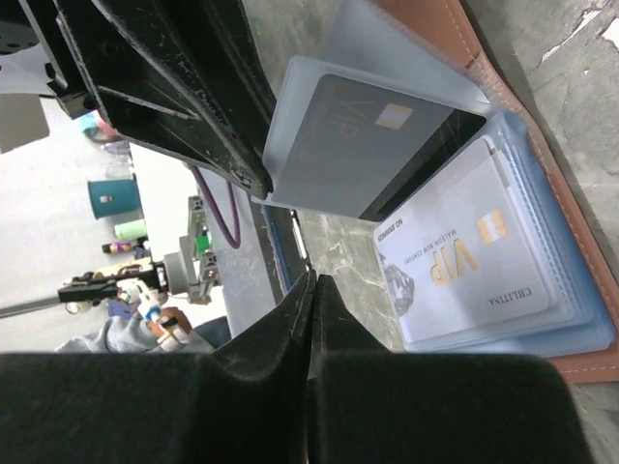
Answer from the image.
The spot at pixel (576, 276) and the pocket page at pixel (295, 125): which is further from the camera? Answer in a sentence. Of the spot at pixel (576, 276) and the pocket page at pixel (295, 125), the one with the larger depth is the pocket page at pixel (295, 125).
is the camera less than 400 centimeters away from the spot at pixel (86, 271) Yes.
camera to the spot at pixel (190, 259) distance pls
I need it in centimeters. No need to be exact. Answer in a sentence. From where the picture was taken, the spot at pixel (190, 259) is about 108 centimeters away.
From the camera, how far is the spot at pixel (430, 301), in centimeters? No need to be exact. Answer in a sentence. The range from the camera to the spot at pixel (430, 301) is 16 centimeters.
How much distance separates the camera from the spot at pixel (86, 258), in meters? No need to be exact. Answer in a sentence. The spot at pixel (86, 258) appears at a camera distance of 2.66 meters.
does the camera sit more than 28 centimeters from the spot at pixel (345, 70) No.
